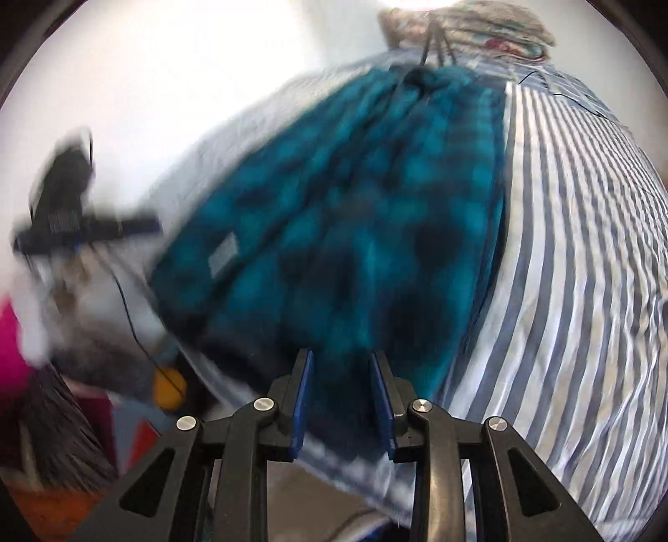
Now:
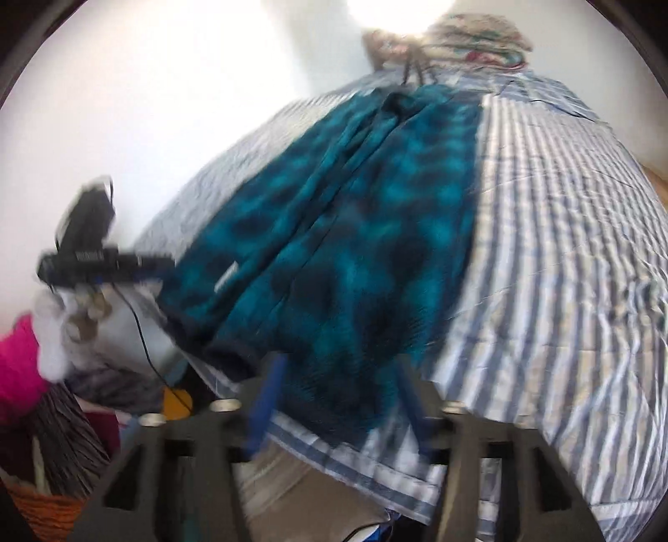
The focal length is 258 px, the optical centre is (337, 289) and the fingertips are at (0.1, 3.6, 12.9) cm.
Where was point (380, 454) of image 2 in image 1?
[396, 469]
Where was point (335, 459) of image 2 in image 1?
[346, 472]
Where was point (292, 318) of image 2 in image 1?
[302, 309]
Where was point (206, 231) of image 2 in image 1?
[205, 201]
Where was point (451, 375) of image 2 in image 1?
[481, 382]
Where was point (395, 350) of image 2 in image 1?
[419, 351]
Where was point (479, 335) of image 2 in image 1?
[511, 341]
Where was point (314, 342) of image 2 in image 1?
[326, 339]
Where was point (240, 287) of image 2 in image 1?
[240, 267]
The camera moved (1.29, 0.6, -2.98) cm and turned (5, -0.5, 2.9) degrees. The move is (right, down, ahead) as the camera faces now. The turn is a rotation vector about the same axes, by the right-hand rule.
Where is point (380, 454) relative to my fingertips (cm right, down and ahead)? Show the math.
In image 1: (396, 469)
Lens distortion: too large to triangulate
Depth ≈ 13.8 cm
Right of the camera ≈ 2.8 cm
Down from the camera ≈ 10.6 cm
From the fingertips = (right, down, depth) - fingertips = (2.8, 10.6, 13.8) - (0.1, 3.6, 12.9) = (2.7, 7.0, 0.9) cm
If I closed now, would that point be between the fingertips? no
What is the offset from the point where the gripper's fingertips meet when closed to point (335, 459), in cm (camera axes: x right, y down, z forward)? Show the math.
In image 1: (346, 472)
Lens distortion: too large to triangulate
Depth ≈ 14.6 cm
Right of the camera ≈ -0.1 cm
Down from the camera ≈ 11.5 cm
From the fingertips = (right, down, depth) - fingertips = (-0.1, 11.5, 14.6) - (0.1, 3.6, 12.9) = (-0.2, 7.9, 1.7) cm
If I closed now, would that point be between the fingertips? no
